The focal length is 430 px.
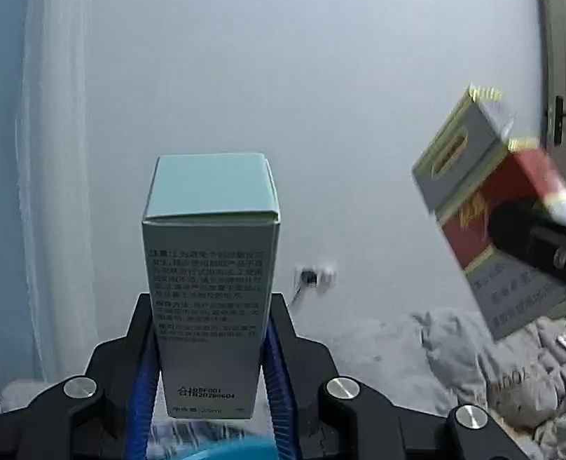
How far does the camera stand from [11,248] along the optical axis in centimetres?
76.7

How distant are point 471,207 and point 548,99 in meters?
2.04

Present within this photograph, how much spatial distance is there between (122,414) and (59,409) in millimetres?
12

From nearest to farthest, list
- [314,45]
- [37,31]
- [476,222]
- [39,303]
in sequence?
[476,222] → [37,31] → [39,303] → [314,45]

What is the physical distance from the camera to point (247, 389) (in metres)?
0.11

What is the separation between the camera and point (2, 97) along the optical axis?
690 millimetres

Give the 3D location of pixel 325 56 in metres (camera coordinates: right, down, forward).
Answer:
(0.165, -0.605, 1.437)

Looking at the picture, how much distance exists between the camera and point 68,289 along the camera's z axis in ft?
2.85

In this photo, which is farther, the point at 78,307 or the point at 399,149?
the point at 399,149

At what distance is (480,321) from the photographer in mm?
730

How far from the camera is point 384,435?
2.77 inches

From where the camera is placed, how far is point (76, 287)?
91.5 cm

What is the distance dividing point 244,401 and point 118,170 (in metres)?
1.37

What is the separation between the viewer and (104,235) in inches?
54.97

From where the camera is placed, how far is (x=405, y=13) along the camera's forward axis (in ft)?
4.84

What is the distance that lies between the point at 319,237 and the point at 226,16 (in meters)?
0.86

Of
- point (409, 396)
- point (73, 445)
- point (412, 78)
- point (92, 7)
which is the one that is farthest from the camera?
point (412, 78)

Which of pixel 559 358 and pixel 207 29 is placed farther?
pixel 207 29

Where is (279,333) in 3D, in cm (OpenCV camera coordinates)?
(0.0, 2.5, 10.3)

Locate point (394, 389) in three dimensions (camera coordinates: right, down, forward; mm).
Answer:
(166, 229, 580)

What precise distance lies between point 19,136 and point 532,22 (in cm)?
212.9

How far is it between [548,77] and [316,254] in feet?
4.55

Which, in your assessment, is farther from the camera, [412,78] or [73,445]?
[412,78]
